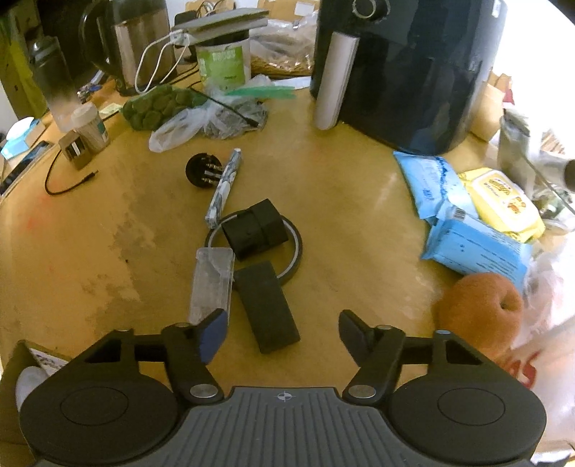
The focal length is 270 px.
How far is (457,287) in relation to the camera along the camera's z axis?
19.2 centimetres

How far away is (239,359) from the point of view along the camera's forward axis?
7.80 inches

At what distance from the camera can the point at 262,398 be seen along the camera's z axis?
0.051 m

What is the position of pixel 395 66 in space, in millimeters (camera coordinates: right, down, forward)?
(132, -218, 245)

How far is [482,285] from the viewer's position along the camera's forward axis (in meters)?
0.169

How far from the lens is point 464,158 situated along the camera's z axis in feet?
1.131

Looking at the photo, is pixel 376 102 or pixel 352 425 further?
pixel 376 102

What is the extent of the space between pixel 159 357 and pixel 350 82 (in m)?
0.369

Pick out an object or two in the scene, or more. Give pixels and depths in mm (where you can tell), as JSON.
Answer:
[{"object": "tape ring", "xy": [297, 248]}, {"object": "round black plug", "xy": [200, 170], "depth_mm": 278}, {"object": "flat black block", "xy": [268, 305], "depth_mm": 199}, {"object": "orange fruit", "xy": [482, 311], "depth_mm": 159}, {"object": "black air fryer", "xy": [406, 68], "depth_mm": 240}, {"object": "black box", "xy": [255, 228], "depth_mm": 218}]

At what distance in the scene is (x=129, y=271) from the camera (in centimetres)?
23.6

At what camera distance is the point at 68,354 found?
0.185 meters

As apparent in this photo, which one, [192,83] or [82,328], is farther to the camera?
[192,83]

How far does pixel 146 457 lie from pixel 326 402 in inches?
1.49

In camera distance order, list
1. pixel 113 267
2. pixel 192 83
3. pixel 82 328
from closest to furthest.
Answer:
pixel 82 328
pixel 113 267
pixel 192 83

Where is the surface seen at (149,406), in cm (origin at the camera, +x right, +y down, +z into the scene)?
(-2.9, 3.3, 4.5)

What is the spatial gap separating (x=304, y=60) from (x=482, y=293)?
512 mm

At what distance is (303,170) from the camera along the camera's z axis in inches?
12.21

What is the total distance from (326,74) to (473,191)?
0.227 m
